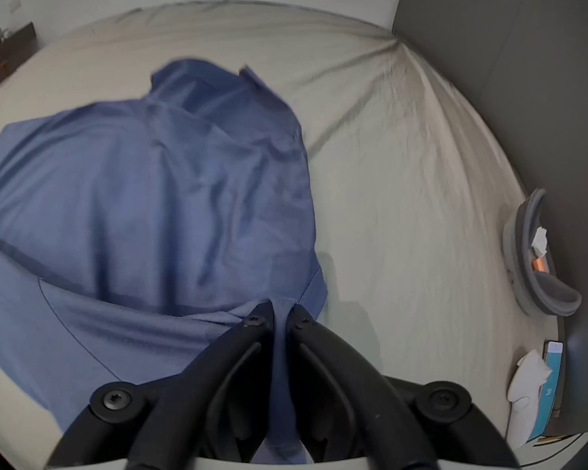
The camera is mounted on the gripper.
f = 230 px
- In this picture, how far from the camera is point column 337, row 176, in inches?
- 8.8 in
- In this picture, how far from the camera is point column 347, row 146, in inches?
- 9.7 in
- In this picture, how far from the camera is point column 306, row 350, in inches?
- 3.0 in
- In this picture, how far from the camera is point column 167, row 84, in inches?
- 8.1 in
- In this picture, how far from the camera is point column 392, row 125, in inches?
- 11.3 in
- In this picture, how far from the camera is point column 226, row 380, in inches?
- 2.3 in
